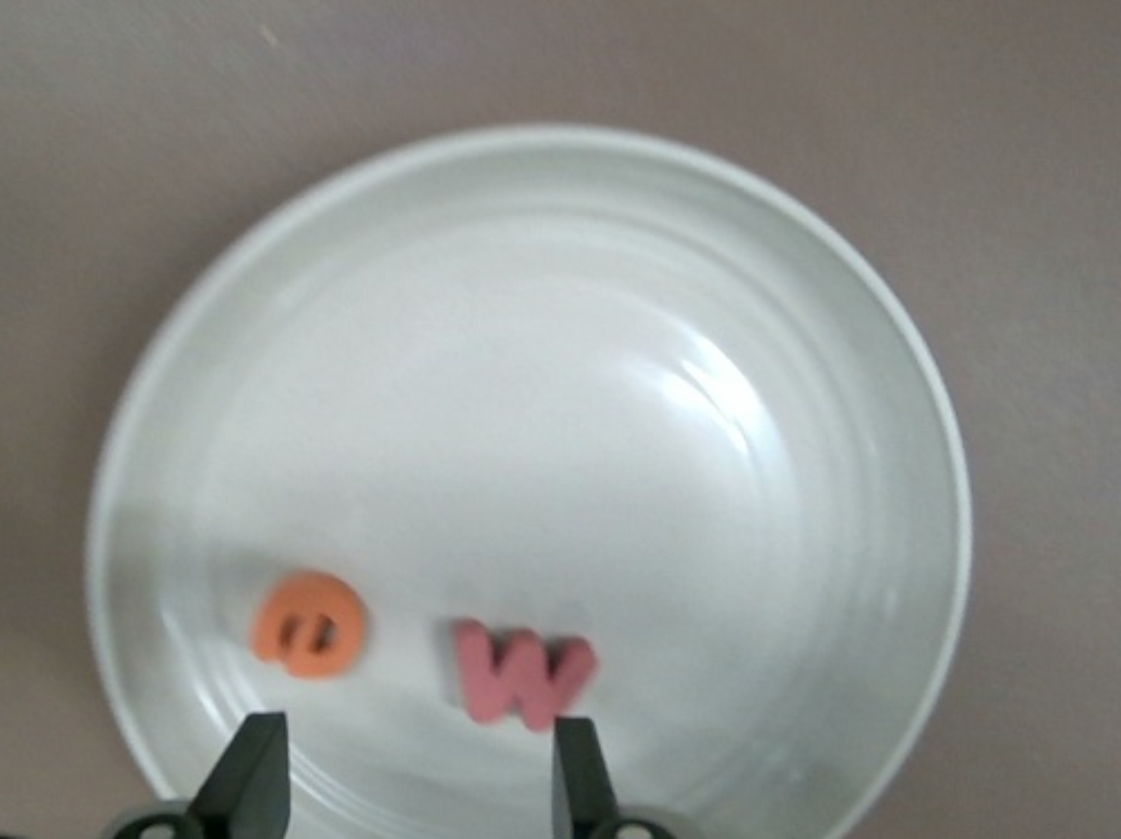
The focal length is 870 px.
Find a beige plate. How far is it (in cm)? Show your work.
Location: (700, 362)
Edge pixels: (110, 703), (935, 366)
Size in the image = √((935 - 110)² + (703 - 366)²) = 891 px
Real size ≈ 19.7 cm
Depth = focal length · real size / size in the image = 870 · 19.7 / 891 = 19.2 cm
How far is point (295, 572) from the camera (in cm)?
20.8
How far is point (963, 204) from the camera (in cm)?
21.0
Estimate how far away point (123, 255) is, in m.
0.197
